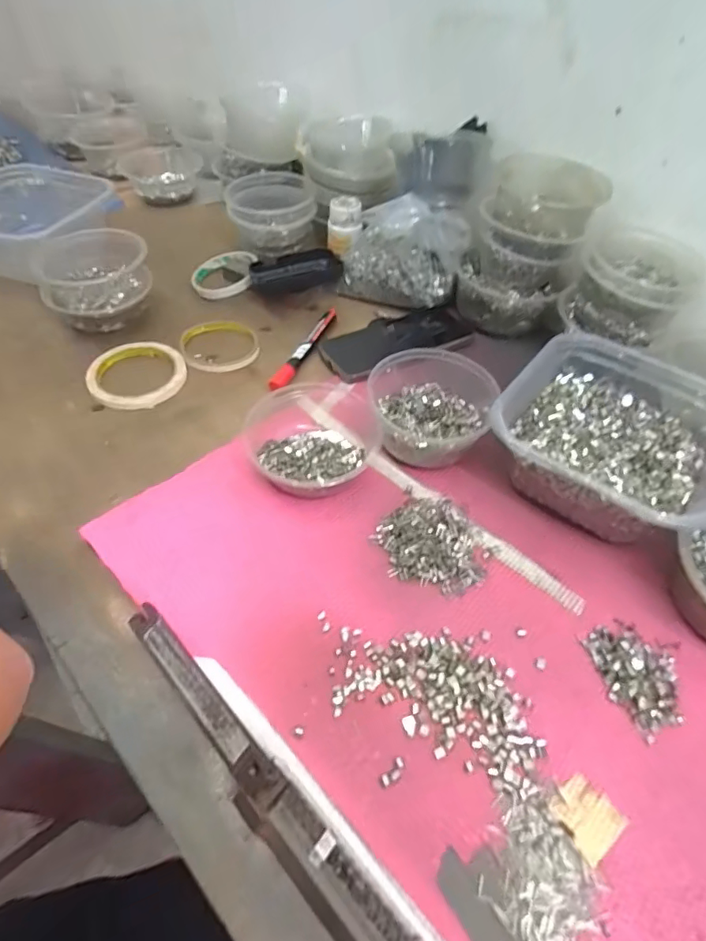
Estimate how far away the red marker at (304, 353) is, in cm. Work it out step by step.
Opposite edges: (336, 313), (271, 391)
Actual size parallel to the image plane ≈ 11.2 cm
Size in pixels = √((336 - 271)² + (391 - 313)²) = 102 px
Focal length ≈ 530 px
Depth = focal length × actual size / size in pixels = 530 × 11.2 / 102 = 58.2 cm
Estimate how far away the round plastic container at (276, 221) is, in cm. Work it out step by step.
Opposite edges: (225, 210), (317, 210)
Actual size parallel to the image plane ≈ 12.3 cm
Size in pixels = 317 - 225 = 92 px
Depth = focal length × actual size / size in pixels = 530 × 12.3 / 92 = 70.9 cm
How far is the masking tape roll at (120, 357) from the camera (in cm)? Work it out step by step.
Opposite edges: (84, 380), (187, 372)
Actual size parallel to the image plane ≈ 10.7 cm
Size in pixels = √((187 - 84)² + (380 - 372)²) = 103 px
Depth = focal length × actual size / size in pixels = 530 × 10.7 / 103 = 55.1 cm
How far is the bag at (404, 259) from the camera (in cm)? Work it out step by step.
Opposite edges: (412, 193), (373, 303)
Actual size parallel to the image plane ≈ 13.7 cm
Size in pixels = √((412 - 373)² + (303 - 193)²) = 117 px
Depth = focal length × actual size / size in pixels = 530 × 13.7 / 117 = 62.1 cm
